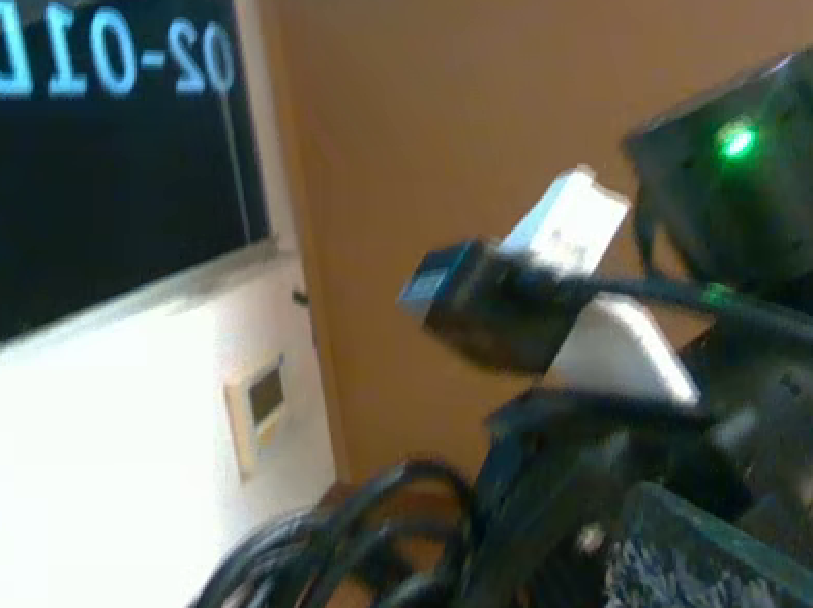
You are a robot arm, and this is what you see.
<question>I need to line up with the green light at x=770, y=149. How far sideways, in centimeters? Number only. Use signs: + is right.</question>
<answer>+13.8</answer>
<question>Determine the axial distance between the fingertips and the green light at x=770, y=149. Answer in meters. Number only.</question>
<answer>0.127</answer>
